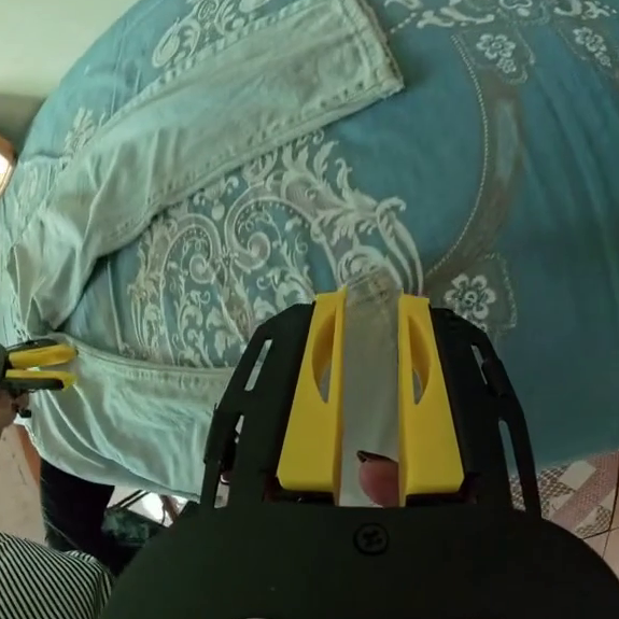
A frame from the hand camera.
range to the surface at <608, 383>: 178 millimetres
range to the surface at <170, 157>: 372 millimetres
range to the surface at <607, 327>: 177 millimetres
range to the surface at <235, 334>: 338 millimetres
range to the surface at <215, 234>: 349 millimetres
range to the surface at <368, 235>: 271 millimetres
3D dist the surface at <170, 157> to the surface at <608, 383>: 580 millimetres
